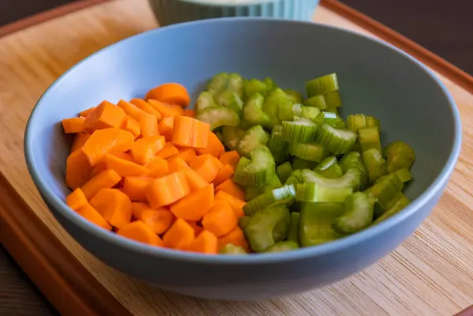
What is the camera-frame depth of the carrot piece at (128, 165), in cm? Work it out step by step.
Edge pixels: (103, 159), (147, 175)
Real span across the line of sight ≈ 2.0 cm
Span in pixels = sqrt((147 - 103)^2 + (175 - 159)^2) = 47 px
Focal length ≈ 910 px
Distance from the camera = focal length * real span / span in pixels = 910 * 2.0 / 47 = 38.7 cm
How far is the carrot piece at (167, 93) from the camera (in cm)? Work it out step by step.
Edge pixels: (147, 93), (189, 102)
Real span across the line of sight ≈ 2.2 cm
Span in pixels = sqrt((189 - 147)^2 + (102 - 93)^2) = 43 px
Distance from the camera = focal length * real span / span in pixels = 910 * 2.2 / 43 = 46.6 cm
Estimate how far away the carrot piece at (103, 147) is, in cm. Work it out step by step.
Edge pixels: (84, 154), (130, 132)
Real span across the line of sight ≈ 2.3 cm
Span in pixels = sqrt((130 - 84)^2 + (154 - 132)^2) = 51 px
Distance from the camera = focal length * real span / span in pixels = 910 * 2.3 / 51 = 41.0 cm
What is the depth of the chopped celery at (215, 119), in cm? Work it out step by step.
Edge pixels: (196, 118), (237, 112)
Real span across the line of sight ≈ 2.0 cm
Span in pixels = sqrt((237 - 196)^2 + (118 - 112)^2) = 41 px
Distance from the camera = focal length * real span / span in pixels = 910 * 2.0 / 41 = 44.4 cm
